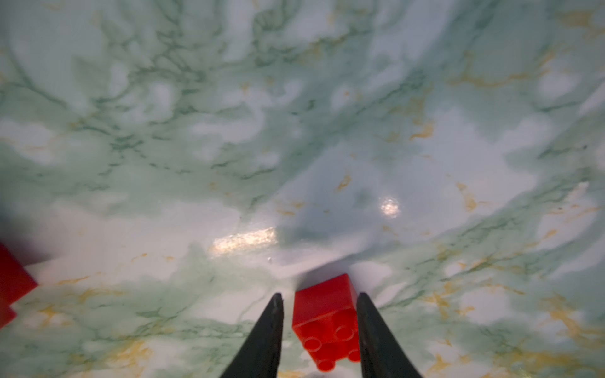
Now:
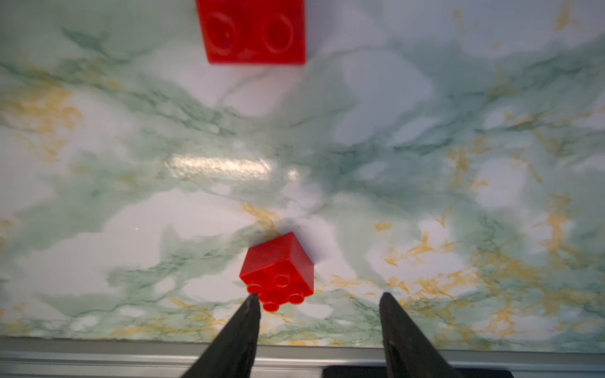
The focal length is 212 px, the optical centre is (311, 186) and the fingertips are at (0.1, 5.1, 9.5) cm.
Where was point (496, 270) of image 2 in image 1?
[526, 364]
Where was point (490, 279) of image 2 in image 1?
[526, 372]
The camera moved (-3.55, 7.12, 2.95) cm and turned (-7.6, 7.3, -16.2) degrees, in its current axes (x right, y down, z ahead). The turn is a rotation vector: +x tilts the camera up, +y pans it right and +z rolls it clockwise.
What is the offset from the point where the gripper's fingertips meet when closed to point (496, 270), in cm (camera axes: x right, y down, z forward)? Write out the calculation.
In image 1: (526, 364)
Lens distortion: small
Without the rotation = (526, 364) rotated by (7.6, -7.3, 16.2) degrees = (418, 346)
Shift in x = 418 − 496 = -78 px
Pixels from centre = 418 − 311 = 107 px
Depth = (focal length × move right − pixels from centre × move ahead) / shift = (212 × (-3.55) − 107 × 2.95) / (-78) = (-752.6 − 315.65) / (-78) = -1068.25 / (-78) = 13.7 cm
Right of the camera ≈ 11.9 cm
Down from the camera ≈ 5.1 cm
From the fingertips = (right, down, depth) − fingertips = (11.9, 5.1, 13.7) − (0.1, 5.1, 9.5) = (11.8, 0.0, 4.2) cm
Is that point where the fingertips would close? no
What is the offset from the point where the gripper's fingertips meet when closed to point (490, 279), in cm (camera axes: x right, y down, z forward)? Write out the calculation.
In image 1: (526, 372)
Lens distortion: small
Without the rotation = (526, 372) rotated by (7.6, -7.3, 16.2) degrees = (416, 352)
Shift in x = 416 − 490 = -74 px
Pixels from centre = 416 − 311 = 105 px
Depth = (focal length × move right − pixels from centre × move ahead) / shift = (212 × (-3.55) − 105 × 2.95) / (-74) = (-752.6 − 309.75) / (-74) = -1062.35 / (-74) = 14.4 cm
Right of the camera ≈ 12.2 cm
Down from the camera ≈ 5.9 cm
From the fingertips = (right, down, depth) − fingertips = (12.2, 5.9, 14.4) − (0.1, 5.1, 9.5) = (12.1, 0.8, 4.9) cm
Is that point where the fingertips would close? no
